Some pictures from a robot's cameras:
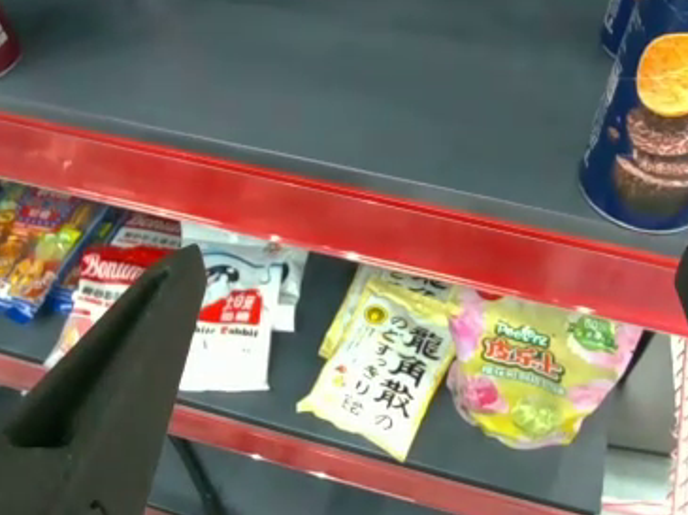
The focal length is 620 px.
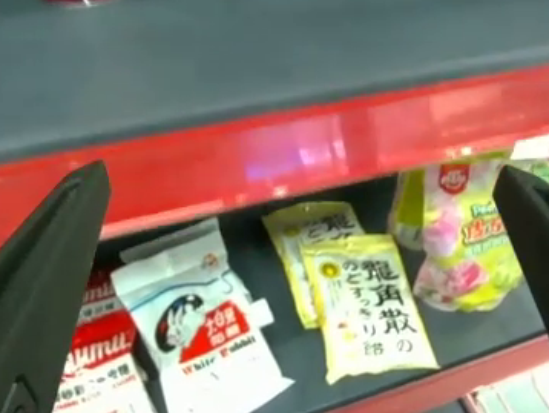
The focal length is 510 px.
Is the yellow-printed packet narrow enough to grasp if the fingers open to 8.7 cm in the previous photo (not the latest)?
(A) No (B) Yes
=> A
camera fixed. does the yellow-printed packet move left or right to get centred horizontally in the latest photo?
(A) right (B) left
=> B
